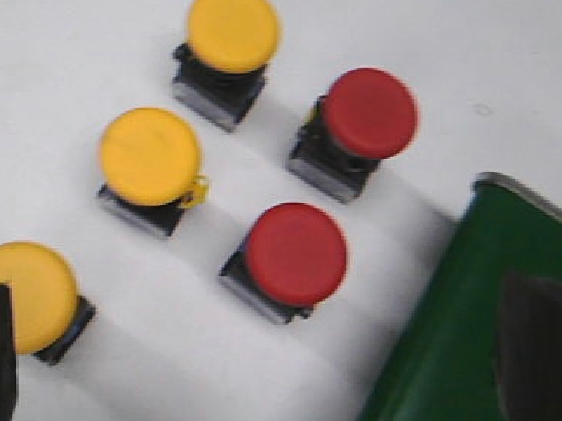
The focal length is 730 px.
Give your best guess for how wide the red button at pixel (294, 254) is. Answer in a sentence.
I'd put it at 37 millimetres.
